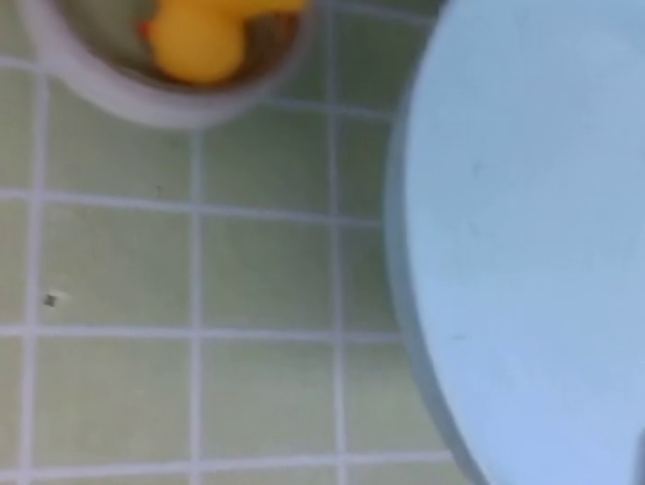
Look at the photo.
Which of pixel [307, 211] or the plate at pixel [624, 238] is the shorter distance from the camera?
the plate at pixel [624, 238]
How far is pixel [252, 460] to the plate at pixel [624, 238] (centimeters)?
14 cm
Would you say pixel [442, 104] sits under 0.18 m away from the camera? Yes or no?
no
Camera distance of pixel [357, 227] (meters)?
0.38 m
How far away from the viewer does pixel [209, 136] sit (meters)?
0.36 m
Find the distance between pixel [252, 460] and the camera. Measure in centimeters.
34 cm
